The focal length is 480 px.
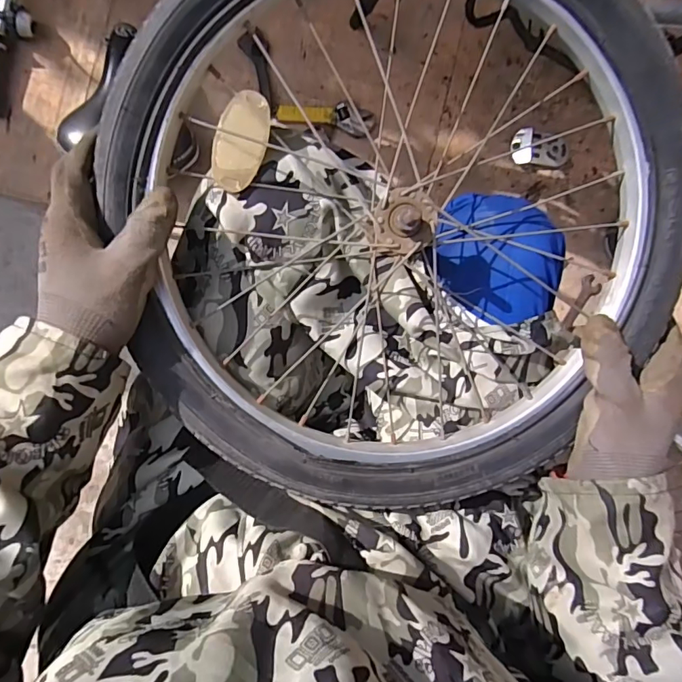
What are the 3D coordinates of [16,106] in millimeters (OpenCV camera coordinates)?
(-526, -380, 778)

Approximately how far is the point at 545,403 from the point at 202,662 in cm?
28.1

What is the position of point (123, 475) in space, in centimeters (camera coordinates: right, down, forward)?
(-17.7, 10.9, 39.0)

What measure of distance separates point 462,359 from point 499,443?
70mm

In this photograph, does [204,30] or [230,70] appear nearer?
[204,30]

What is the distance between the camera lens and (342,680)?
0.206 meters

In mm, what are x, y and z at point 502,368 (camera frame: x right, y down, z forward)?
(127, 22, 379)

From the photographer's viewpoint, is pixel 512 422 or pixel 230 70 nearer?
pixel 512 422

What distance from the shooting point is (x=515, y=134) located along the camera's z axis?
2.780ft

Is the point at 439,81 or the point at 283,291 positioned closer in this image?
the point at 283,291

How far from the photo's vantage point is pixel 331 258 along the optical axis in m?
0.382

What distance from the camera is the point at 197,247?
38.1 cm

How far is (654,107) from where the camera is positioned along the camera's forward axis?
324 mm

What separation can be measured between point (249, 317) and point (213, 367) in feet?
0.157

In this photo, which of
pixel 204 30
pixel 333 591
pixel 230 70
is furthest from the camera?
pixel 230 70

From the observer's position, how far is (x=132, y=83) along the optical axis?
313 mm

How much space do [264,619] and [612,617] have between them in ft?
0.795

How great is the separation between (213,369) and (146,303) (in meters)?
0.066

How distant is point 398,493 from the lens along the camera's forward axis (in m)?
0.362

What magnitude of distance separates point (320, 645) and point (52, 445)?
0.202 meters

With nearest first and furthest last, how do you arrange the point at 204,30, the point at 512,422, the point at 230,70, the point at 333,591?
the point at 333,591 → the point at 204,30 → the point at 512,422 → the point at 230,70

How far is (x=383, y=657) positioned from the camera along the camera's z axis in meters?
0.250

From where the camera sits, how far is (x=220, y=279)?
369 millimetres
